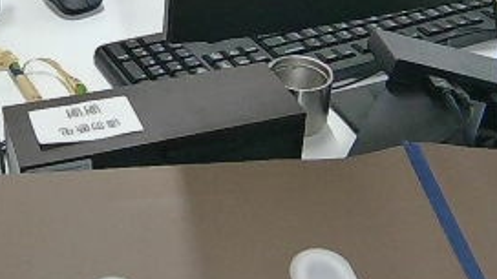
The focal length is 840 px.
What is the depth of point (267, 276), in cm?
46.4
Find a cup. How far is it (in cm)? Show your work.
Position in the image: (306, 77)
Edge pixels: (293, 55), (327, 118)
Apparent size = √((327 - 293)² + (118 - 55)²) = 72 px
Actual size ≈ 6.3 cm
Distance from the camera = focal length × actual size / apparent size = 840 × 6.3 / 72 = 73.5 cm
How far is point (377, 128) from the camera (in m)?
0.688
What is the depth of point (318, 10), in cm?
64.0
